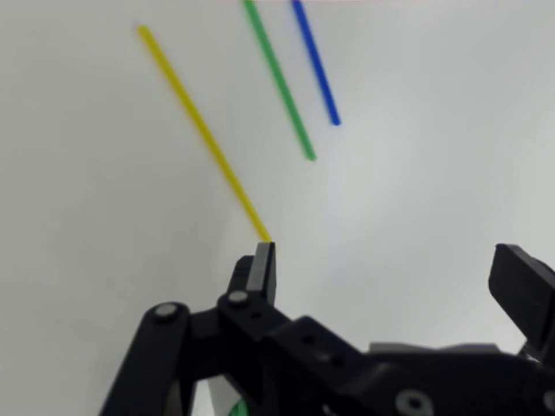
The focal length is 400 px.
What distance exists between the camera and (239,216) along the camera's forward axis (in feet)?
1.36

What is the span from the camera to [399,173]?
0.50 meters

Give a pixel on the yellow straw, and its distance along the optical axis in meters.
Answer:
[204, 136], 0.376 meters

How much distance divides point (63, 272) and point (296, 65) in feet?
0.95

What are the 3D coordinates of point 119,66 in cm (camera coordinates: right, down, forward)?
(-12.8, -11.6, 33.3)

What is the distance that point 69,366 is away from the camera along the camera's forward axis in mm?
382

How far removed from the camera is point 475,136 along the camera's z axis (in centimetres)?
54.0

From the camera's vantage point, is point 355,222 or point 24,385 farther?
point 355,222

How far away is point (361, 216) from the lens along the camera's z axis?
488 millimetres

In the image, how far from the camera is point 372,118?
1.492 feet

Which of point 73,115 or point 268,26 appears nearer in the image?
point 73,115

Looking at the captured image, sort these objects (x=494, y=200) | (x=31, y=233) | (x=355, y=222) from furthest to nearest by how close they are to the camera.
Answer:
1. (x=494, y=200)
2. (x=355, y=222)
3. (x=31, y=233)

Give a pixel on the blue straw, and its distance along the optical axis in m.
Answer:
[318,67], 0.408 m

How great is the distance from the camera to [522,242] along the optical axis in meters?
0.67

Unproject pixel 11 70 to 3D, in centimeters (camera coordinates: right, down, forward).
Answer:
(-19.5, -10.1, 30.5)

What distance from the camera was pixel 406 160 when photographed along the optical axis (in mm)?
495

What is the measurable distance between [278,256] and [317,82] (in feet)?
0.64

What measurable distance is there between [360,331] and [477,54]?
1.321ft

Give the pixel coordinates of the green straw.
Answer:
(284, 84)

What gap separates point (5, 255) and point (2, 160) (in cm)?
7.8
